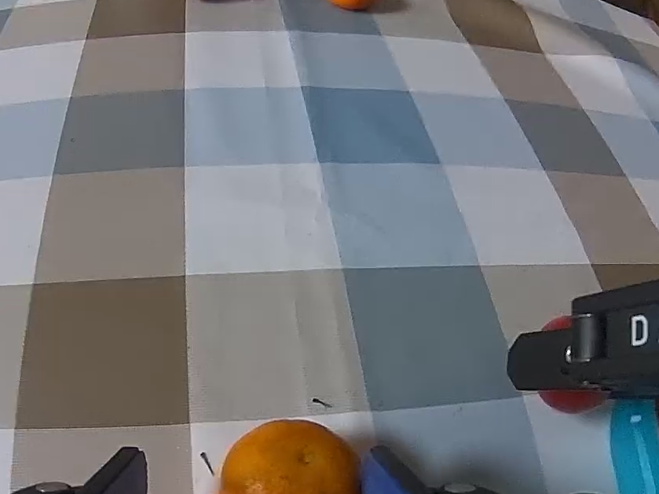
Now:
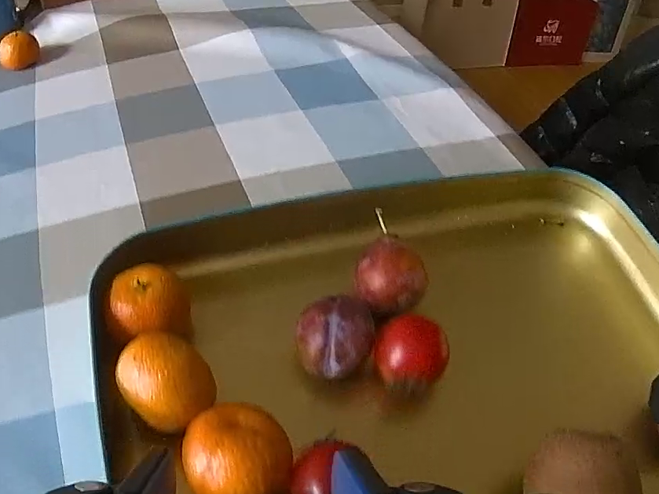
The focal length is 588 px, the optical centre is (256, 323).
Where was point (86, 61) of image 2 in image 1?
[438, 29]
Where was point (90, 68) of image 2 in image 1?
[450, 42]
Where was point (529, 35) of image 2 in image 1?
out of view
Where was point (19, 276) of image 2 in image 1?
[475, 336]
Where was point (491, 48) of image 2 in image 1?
hidden
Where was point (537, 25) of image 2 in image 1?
out of view
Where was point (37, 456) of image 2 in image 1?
out of view
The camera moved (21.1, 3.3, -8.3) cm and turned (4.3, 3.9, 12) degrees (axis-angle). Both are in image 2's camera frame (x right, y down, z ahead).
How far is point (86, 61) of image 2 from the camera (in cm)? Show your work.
In image 1: (438, 29)
Lens distortion: too large to triangulate
Depth: about 46.8 cm
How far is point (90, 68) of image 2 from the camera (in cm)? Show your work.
In image 1: (450, 42)
Lens distortion: too large to triangulate
Depth: about 45.9 cm
